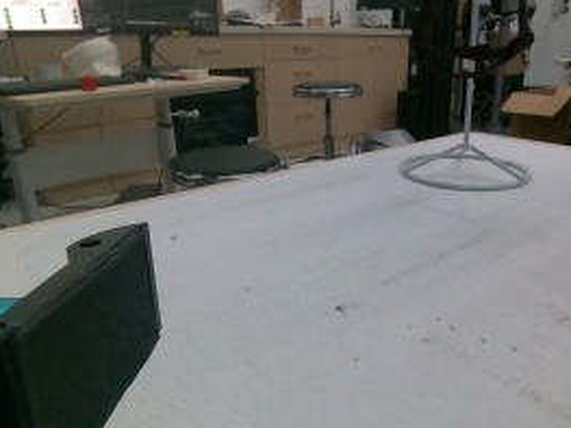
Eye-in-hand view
> What's the distance from my viewpoint to the surface at (255,416)? No need to be exact. Answer in a sentence.
From the viewpoint of this photo, the surface at (255,416) is 0.2m away.
> In terms of distance to the camera, which is greater: the surface at (70,3) or the surface at (187,57)? Answer in a sentence.
Between the surface at (70,3) and the surface at (187,57), the more distant from the lens is the surface at (187,57).
> Tell me which of the surface at (276,420) and the surface at (48,124) sits nearer to the lens. Answer in a sentence.
Out of the surface at (276,420) and the surface at (48,124), closest to the camera is the surface at (276,420).
> If you stretched a string from the surface at (378,51) straight to the surface at (276,420), how long would it be? No need to be exact. Answer in a sentence.
The distance from the surface at (378,51) to the surface at (276,420) is 3.4m.
> Determine whether the surface at (109,127) is located at a distance greater than 5m from the camera. Return a boolean.
False
> What is the distance between the surface at (187,57) and the surface at (109,127), measured point to point? No need to be exact. Answer in a sentence.
The 3D distance between the surface at (187,57) and the surface at (109,127) comes to 0.6m.
